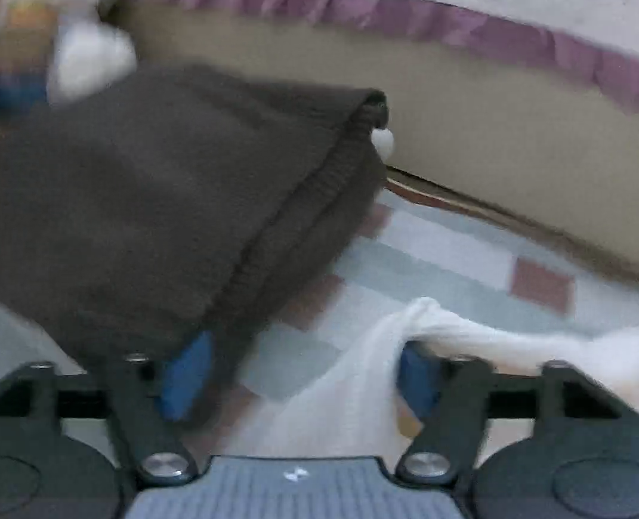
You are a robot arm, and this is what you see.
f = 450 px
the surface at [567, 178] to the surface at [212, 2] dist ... 46.7 cm
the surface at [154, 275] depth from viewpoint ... 20.7 cm
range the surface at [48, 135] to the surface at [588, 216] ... 52.6 cm
